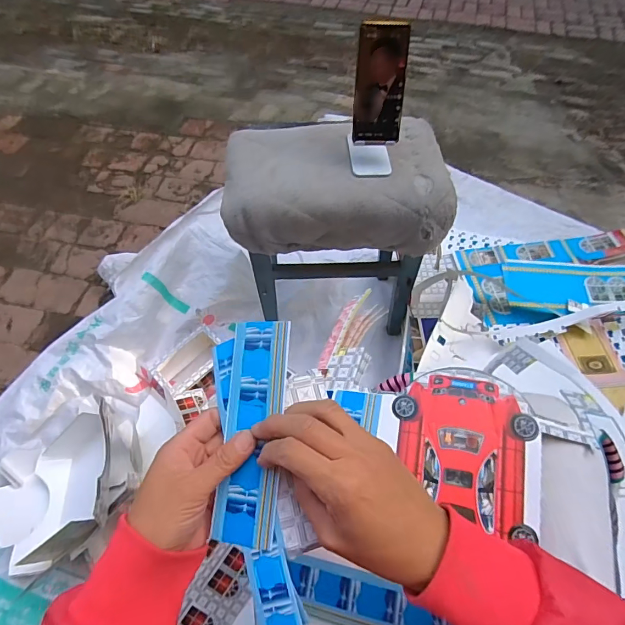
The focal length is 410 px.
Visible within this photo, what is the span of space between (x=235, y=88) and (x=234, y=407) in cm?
153.8

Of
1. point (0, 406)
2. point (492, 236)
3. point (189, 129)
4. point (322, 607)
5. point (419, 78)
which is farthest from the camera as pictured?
point (419, 78)

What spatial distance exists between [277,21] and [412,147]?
6.175 feet

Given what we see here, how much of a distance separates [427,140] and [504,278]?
504mm

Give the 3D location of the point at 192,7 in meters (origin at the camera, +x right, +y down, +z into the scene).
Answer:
(-0.618, -1.568, 2.134)

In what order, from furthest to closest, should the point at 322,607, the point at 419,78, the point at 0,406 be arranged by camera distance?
the point at 419,78
the point at 0,406
the point at 322,607

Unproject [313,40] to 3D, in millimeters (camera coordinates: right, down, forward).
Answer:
(4, -1293, 1969)

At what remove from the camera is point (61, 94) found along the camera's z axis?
56.80 inches

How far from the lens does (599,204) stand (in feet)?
3.966

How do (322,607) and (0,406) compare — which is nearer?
(322,607)

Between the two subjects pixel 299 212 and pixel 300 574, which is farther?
pixel 299 212

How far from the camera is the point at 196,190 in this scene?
4.140 ft

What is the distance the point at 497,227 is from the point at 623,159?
0.639 meters

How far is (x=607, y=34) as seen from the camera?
6.869ft

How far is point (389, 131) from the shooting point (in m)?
0.628

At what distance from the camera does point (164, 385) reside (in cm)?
87.6

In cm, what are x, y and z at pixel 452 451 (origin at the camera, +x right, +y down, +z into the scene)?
(13.7, 13.6, 40.6)

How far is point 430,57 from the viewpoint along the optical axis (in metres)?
1.939

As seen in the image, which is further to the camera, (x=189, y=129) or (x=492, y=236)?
(x=189, y=129)

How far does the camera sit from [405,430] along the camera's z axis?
1.394 feet

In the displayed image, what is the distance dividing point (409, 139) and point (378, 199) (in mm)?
135

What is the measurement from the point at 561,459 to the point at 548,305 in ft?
2.340

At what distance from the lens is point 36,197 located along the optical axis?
1.223 metres
